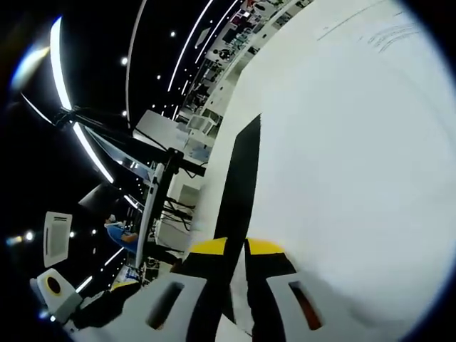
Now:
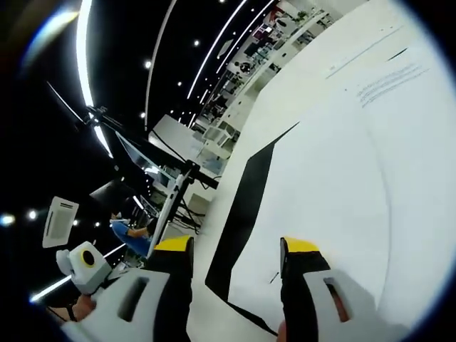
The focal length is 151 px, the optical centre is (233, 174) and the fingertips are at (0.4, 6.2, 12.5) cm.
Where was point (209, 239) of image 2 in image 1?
[203, 234]
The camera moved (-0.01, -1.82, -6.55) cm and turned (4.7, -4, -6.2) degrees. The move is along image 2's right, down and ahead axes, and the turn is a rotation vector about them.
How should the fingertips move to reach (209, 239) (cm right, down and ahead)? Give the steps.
Match in image 1: (203, 234)
Lens distortion: small
Without the rotation = (203, 234) rotated by (-4.7, 4, 6.2) degrees = (206, 245)
Shift in y = 245 - 239 = 6 px, too small to triangulate
Depth: about 34.1 cm
Right of the camera: about -5.9 cm
Down from the camera: about 16.0 cm
From the fingertips = (right, down, depth) - fingertips = (-5.9, 16.0, 34.1) - (0.4, 6.2, 12.5) = (-6.3, 9.8, 21.6) cm
Would closing now pinch that exact spot? no
